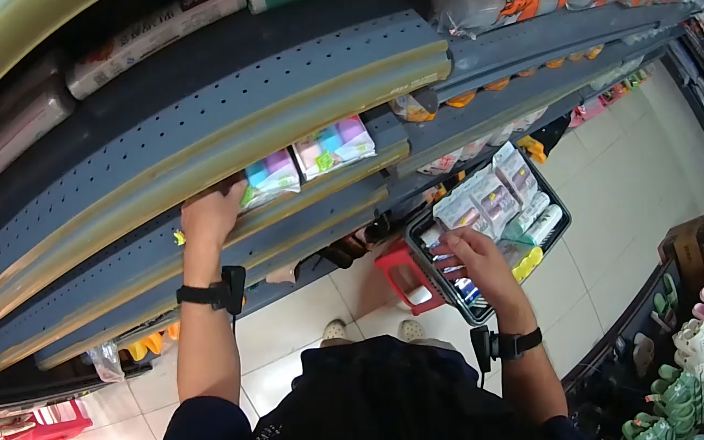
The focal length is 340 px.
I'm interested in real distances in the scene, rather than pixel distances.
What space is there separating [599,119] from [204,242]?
2356 mm

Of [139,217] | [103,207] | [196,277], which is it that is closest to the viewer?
[103,207]

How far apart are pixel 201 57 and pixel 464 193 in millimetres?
737

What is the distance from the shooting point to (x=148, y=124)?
306 mm

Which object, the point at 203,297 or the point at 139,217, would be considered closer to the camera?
the point at 139,217

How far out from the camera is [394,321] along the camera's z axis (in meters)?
1.48

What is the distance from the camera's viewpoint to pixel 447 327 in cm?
142.9

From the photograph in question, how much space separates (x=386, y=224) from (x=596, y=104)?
173.1 centimetres

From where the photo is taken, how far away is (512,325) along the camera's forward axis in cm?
41.8

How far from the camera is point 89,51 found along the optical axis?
0.888ft

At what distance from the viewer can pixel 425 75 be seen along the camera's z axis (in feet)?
1.15

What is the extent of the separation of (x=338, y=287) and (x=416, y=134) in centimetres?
91.7

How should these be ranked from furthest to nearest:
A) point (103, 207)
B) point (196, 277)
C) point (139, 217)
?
1. point (196, 277)
2. point (139, 217)
3. point (103, 207)

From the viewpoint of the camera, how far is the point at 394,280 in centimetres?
143.3

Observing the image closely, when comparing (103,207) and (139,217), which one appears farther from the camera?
(139,217)

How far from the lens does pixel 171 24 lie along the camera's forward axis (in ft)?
0.99

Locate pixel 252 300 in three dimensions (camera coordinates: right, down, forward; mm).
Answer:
(-412, 338, 1332)

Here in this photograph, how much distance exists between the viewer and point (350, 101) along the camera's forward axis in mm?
335

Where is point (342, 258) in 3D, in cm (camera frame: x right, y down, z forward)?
(-3.9, 15.8, 136.1)

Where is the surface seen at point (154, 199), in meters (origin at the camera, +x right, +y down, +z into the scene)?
(-0.196, -0.020, 0.292)

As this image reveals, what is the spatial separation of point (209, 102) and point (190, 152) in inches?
2.74

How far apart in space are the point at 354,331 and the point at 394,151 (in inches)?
41.39
